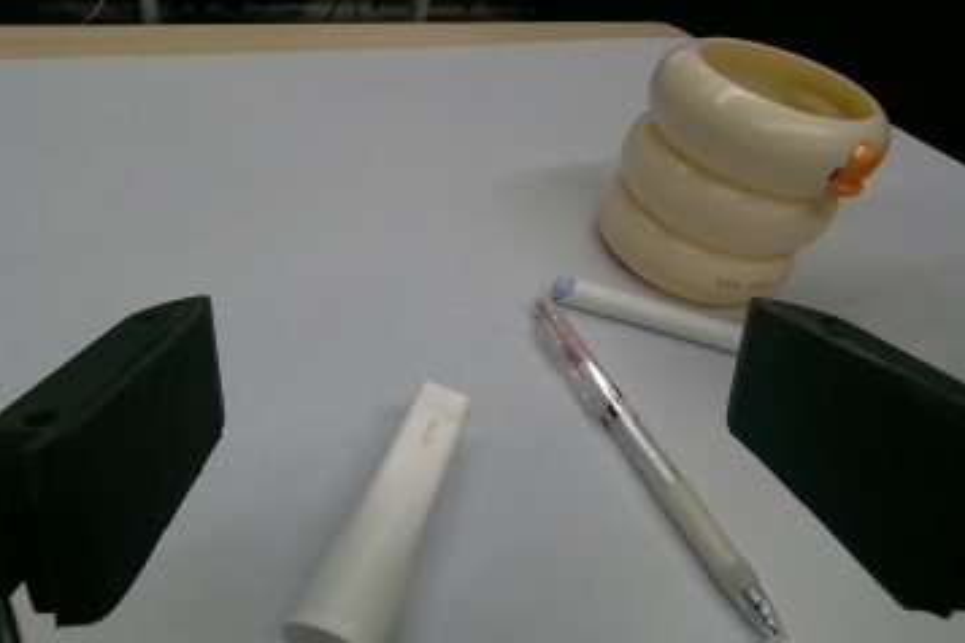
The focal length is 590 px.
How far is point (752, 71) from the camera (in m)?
0.29
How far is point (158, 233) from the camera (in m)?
0.25
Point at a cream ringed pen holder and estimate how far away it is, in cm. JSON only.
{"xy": [755, 144], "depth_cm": 22.9}
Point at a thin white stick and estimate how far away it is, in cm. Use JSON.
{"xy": [706, 330], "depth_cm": 26.5}
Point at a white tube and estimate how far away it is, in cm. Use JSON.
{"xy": [347, 609], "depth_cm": 14.2}
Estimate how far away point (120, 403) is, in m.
0.07
